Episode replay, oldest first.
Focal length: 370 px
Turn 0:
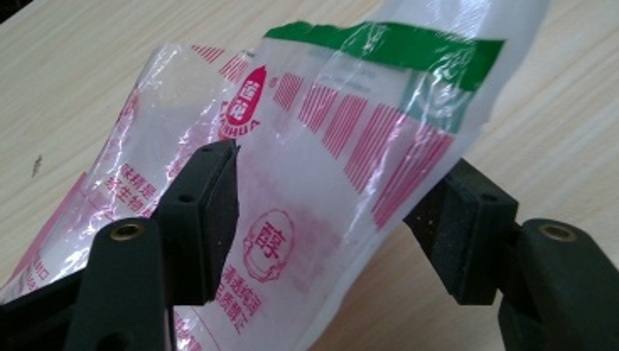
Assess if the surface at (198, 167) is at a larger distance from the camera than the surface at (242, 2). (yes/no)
No
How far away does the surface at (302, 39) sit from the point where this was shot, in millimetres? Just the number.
116
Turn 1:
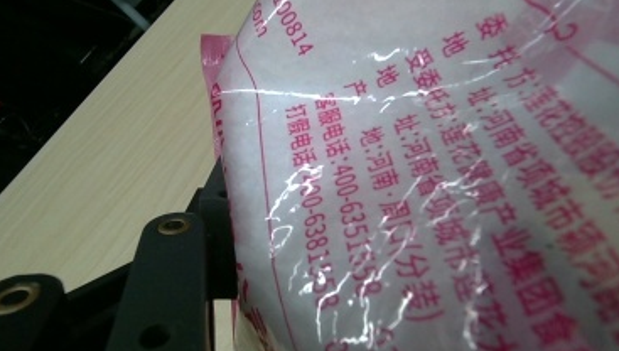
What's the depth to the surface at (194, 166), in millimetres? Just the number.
286
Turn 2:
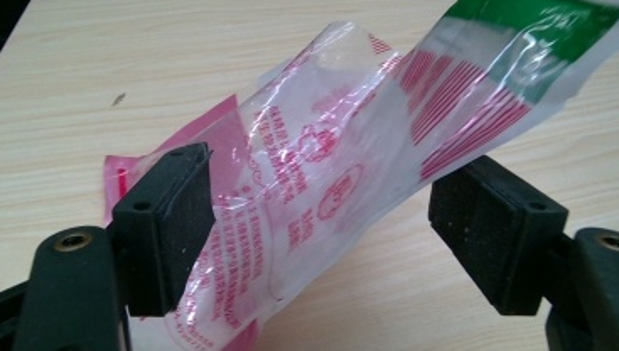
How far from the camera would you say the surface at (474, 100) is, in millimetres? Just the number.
74
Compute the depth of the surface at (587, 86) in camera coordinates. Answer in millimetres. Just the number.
310
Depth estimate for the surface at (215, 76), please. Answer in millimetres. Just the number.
301
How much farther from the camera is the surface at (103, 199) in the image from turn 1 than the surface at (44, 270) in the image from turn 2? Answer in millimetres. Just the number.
263
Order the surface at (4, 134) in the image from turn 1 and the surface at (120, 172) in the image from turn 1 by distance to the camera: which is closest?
surface at (120, 172) in the image from turn 1
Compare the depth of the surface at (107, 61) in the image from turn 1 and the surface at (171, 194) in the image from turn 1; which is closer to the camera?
surface at (171, 194) in the image from turn 1
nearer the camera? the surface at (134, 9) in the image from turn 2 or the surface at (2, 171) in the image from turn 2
surface at (2, 171) in the image from turn 2
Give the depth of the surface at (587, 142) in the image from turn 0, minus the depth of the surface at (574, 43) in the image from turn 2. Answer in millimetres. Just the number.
68
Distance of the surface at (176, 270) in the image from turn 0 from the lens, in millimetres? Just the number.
72
